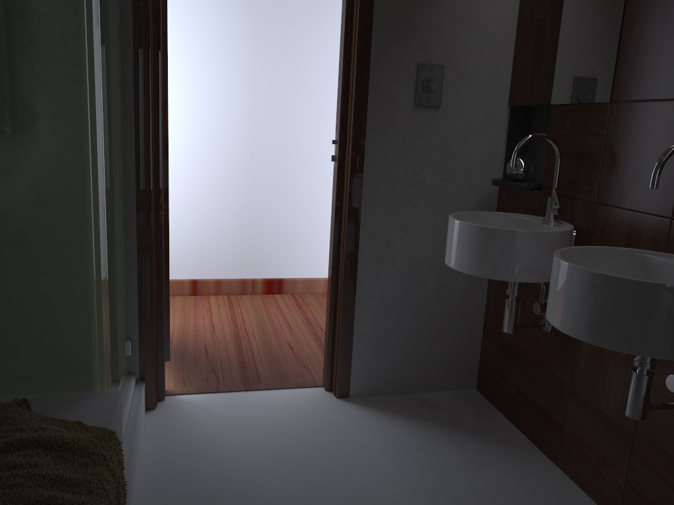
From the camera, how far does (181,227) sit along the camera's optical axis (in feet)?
12.4

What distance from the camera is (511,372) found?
2.40 m

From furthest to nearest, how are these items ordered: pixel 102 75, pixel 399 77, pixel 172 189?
pixel 172 189, pixel 399 77, pixel 102 75

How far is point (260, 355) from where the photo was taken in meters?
2.94

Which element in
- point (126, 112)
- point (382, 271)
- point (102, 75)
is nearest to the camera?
point (102, 75)

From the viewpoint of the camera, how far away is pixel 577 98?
1977mm

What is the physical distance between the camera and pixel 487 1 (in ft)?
7.56

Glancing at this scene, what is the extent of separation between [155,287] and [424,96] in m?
1.30

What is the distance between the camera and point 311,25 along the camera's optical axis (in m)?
3.69

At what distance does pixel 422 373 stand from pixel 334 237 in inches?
29.0

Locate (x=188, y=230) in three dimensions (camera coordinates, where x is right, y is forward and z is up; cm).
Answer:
(-96, 378, 14)

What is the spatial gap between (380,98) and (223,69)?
1.68 m

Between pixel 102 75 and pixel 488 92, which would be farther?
pixel 488 92

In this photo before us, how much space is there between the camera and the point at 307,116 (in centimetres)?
380

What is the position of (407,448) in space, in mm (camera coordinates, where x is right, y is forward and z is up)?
(262, 2161, -727)

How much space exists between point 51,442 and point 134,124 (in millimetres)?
1274

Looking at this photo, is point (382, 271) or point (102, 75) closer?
point (102, 75)

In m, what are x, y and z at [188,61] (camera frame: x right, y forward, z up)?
(-0.91, 3.56, 1.17)

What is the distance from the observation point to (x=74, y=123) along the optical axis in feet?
4.50

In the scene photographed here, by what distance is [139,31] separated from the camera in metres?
2.03

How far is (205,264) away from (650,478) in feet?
9.42

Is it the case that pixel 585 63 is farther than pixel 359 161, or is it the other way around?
pixel 359 161

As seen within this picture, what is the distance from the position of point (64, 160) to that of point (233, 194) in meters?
2.42
